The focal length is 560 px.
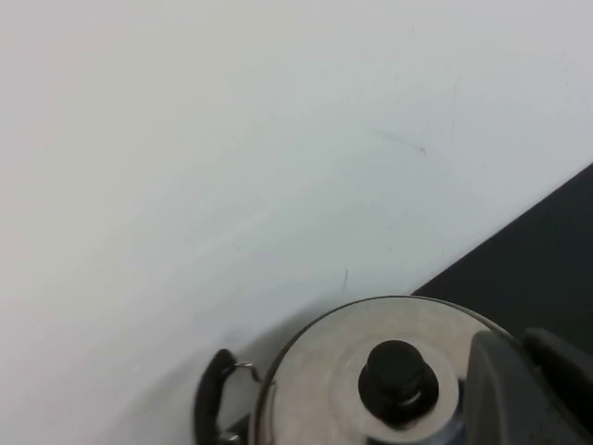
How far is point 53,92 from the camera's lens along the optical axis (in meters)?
0.355

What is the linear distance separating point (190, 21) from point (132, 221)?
5.97 inches

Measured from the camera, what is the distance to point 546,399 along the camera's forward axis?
8.4 cm

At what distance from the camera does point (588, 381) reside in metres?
0.089

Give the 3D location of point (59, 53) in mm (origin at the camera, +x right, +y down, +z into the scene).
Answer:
(-143, -109, 347)

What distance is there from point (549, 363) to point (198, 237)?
0.392 metres

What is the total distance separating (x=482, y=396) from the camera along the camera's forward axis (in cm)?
10.1

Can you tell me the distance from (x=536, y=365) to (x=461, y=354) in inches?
14.45

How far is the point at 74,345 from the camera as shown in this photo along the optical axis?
1.510ft

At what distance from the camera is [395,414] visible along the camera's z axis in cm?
41.0

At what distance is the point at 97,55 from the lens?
35.6 cm

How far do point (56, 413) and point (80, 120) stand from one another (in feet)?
0.889

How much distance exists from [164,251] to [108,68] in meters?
0.155

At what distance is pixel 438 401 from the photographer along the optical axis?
16.26 inches

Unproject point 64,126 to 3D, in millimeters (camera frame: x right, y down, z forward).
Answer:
(-149, -68, 368)

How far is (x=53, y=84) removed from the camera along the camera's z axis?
0.353m

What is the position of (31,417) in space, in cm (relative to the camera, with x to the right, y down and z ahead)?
(-22.2, 16.0, 48.0)
